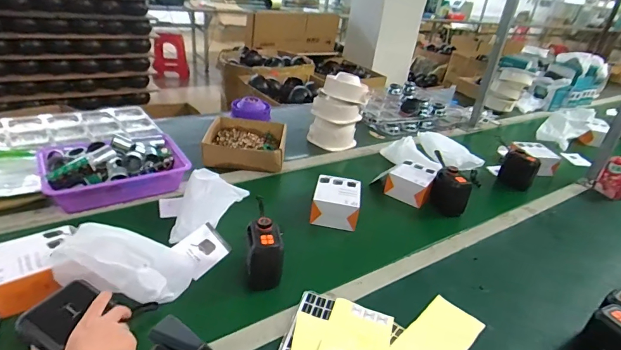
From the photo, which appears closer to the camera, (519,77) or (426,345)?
(426,345)

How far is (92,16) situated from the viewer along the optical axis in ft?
6.96

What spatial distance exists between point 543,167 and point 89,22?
2310 mm

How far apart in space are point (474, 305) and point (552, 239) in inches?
14.62

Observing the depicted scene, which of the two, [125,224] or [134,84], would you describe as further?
[134,84]

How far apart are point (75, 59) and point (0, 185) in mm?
1645

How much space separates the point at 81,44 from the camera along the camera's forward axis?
2.09 meters

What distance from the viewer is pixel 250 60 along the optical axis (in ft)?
7.58

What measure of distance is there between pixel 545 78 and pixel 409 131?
91.2cm

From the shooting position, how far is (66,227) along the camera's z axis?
0.63 meters

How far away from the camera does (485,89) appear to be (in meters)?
1.40

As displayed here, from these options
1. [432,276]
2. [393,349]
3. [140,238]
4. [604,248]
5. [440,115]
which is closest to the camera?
[393,349]

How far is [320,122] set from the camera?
115.9 cm

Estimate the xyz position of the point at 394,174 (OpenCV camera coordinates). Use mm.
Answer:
(211, -1, 948)

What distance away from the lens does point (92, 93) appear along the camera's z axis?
216.1cm

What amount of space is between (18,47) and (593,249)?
2554mm

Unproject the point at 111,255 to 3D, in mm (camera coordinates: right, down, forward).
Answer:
(-298, 120, 567)

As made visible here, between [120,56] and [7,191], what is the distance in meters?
1.74

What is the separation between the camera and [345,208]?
2.604 feet

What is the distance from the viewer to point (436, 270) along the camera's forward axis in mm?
722

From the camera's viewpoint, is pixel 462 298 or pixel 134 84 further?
pixel 134 84

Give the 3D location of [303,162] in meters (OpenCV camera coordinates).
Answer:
(-0.020, -0.034, 1.040)

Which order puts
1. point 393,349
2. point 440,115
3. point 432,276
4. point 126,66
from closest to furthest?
point 393,349
point 432,276
point 440,115
point 126,66
